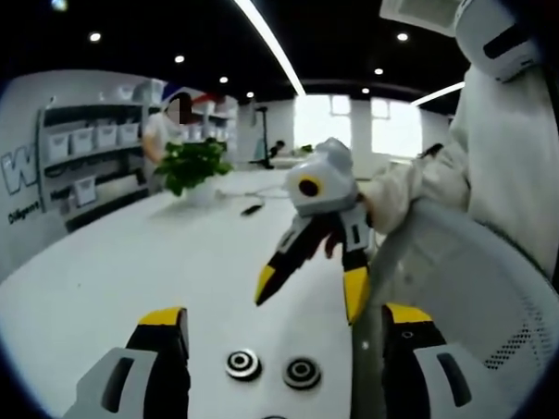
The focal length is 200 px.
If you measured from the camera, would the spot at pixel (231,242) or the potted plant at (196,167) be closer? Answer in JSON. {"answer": "spot at pixel (231,242)"}
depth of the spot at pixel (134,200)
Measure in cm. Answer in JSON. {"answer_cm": 203.7}
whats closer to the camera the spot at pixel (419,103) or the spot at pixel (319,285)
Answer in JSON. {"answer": "spot at pixel (319,285)"}
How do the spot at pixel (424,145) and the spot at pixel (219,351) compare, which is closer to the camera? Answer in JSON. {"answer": "spot at pixel (219,351)"}
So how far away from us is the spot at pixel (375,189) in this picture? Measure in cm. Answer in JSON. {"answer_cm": 26.6}
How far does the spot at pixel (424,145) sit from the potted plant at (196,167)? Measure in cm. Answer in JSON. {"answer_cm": 545.3}
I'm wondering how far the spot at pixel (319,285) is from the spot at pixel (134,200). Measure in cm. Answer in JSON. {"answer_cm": 259.2}
